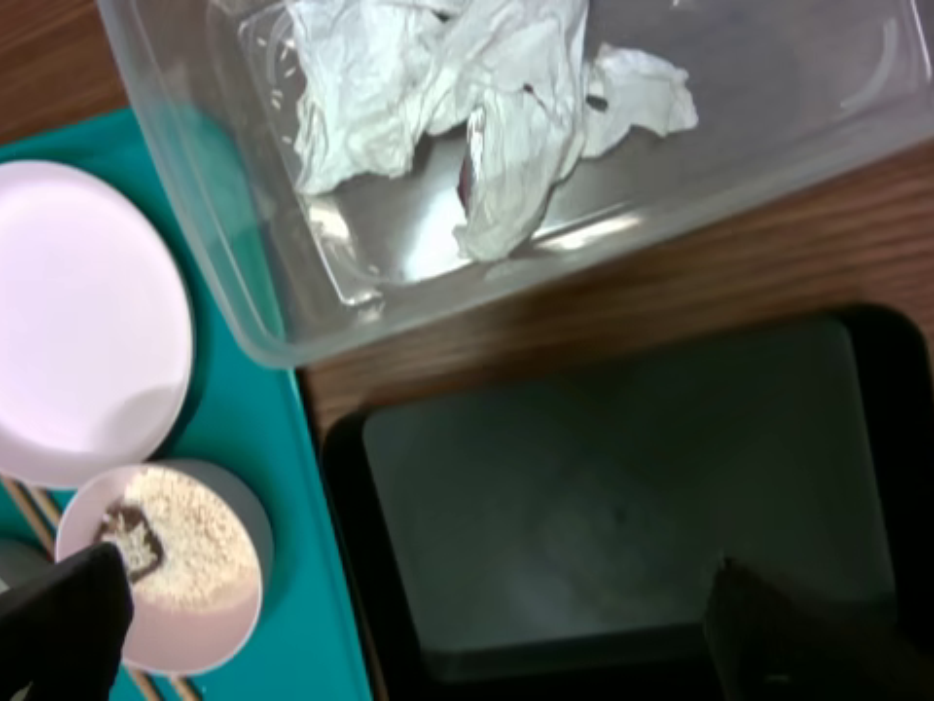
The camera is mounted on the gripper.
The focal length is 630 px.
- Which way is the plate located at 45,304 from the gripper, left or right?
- left
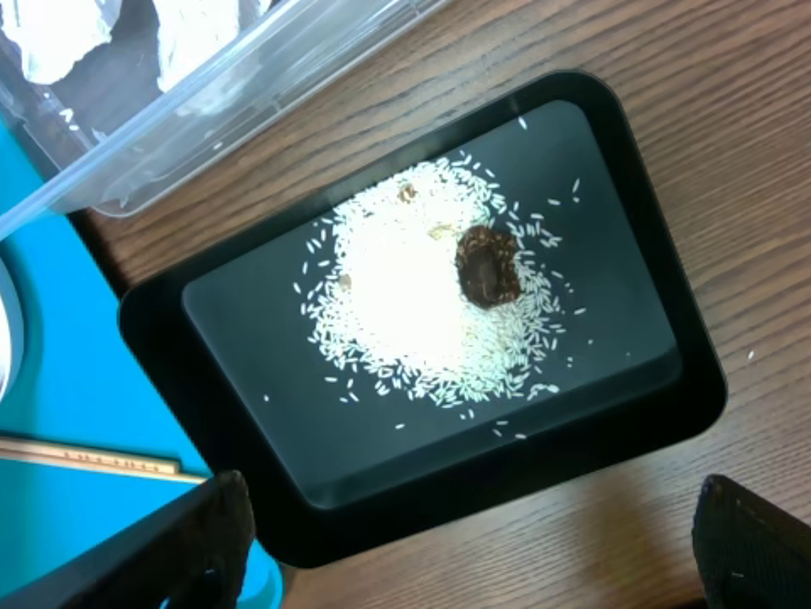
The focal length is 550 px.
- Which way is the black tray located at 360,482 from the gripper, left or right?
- left
